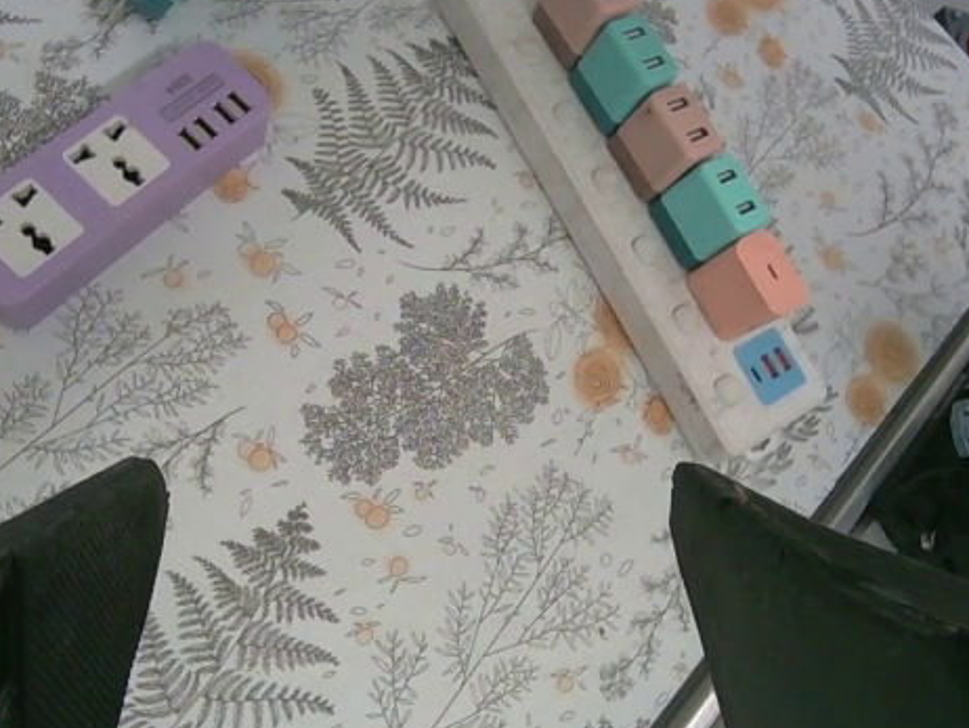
<question>Would a leftward sideways sweep of the gripper, in the camera's view, be the direction that could clip the white strip @ (579, 204)?
A. yes
B. no</question>
<answer>B. no</answer>
<question>Once the picture is given a quarter turn to the left, is the white strip @ (579, 204) positioned lower or higher than the purple socket @ (101, 183)?
A. higher
B. lower</question>
<answer>A. higher</answer>
<question>If air were blown at the purple socket @ (101, 183) from the outside inward toward the photo's middle, which way would the purple socket @ (101, 183) be pushed, left or right?
A. left
B. right</question>
<answer>B. right</answer>
